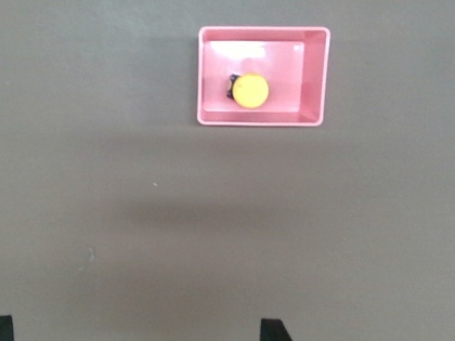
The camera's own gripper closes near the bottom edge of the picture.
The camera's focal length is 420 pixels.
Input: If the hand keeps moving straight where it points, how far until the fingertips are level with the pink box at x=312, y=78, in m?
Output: 0.359 m
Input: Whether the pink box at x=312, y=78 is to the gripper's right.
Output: Yes
